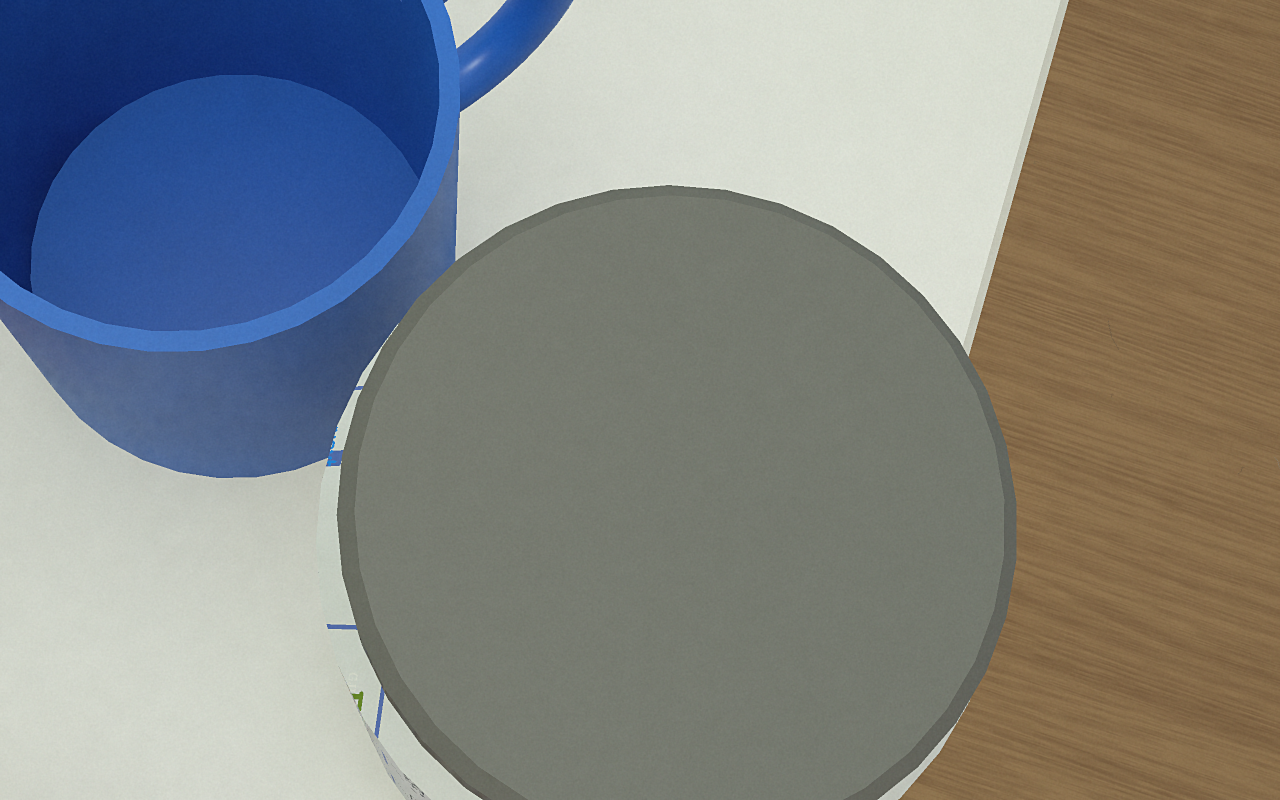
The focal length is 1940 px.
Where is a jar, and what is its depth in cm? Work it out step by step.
Position in the image: (666, 514)
Edge pixels: (320, 492), (1014, 492)
Size in the image = 1014 - 320 = 694 px
Physical size ≈ 8.1 cm
Depth = focal length * physical size / size in the image = 1940 * 8.1 / 694 = 22.6 cm
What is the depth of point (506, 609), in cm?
21.0
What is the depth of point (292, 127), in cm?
36.7
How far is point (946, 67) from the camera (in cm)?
38.8
